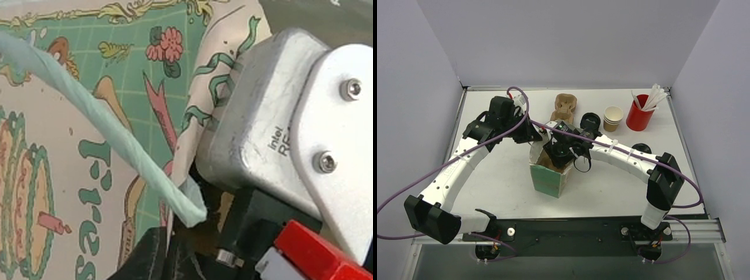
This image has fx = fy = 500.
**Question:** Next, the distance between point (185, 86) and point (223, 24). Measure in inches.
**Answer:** 0.8

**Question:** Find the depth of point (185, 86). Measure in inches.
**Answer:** 5.6

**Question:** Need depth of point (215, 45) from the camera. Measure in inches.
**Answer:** 5.5

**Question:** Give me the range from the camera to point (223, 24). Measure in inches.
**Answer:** 5.6

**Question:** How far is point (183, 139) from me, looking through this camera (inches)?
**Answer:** 5.4

